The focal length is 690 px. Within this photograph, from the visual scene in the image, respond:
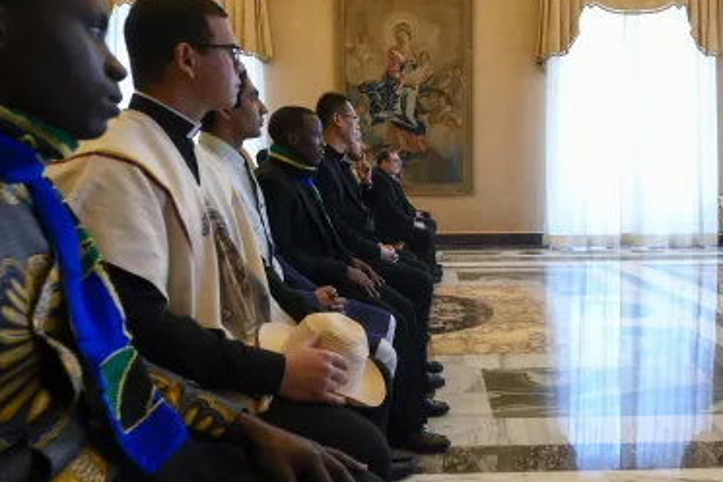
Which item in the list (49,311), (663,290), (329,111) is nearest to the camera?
(49,311)

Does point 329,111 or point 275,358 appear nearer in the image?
point 275,358

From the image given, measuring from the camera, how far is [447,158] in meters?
8.98

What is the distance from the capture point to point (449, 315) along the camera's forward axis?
465 cm

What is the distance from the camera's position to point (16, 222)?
85 cm

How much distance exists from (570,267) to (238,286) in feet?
19.6

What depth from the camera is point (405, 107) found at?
29.0 ft

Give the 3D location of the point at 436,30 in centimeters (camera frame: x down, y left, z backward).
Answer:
(-277, -98, -872)

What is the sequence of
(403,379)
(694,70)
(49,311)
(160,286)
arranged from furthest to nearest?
(694,70), (403,379), (160,286), (49,311)

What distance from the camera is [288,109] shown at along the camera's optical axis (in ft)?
8.96

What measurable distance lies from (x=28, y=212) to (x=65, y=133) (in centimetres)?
11

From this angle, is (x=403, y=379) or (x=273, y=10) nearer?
(x=403, y=379)

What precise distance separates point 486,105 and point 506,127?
15.2 inches

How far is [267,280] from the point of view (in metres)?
1.83

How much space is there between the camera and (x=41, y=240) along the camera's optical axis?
2.92 ft

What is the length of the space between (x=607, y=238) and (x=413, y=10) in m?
3.92

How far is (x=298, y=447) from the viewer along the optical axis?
113 cm

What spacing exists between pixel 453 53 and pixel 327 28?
1.69m

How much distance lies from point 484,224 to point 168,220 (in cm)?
797

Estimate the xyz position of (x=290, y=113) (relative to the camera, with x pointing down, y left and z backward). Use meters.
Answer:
(-0.51, 0.28, -2.70)

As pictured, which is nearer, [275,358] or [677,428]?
[275,358]

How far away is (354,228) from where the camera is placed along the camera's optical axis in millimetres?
3761

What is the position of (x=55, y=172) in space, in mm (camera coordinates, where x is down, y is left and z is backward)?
(-135, 577, -1334)
